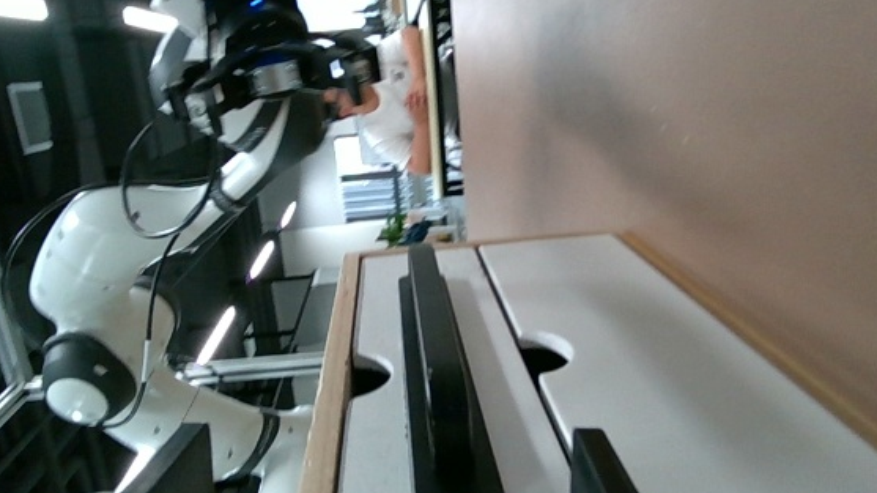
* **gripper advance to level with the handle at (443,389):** 0.03 m
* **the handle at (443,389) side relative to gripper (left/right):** right
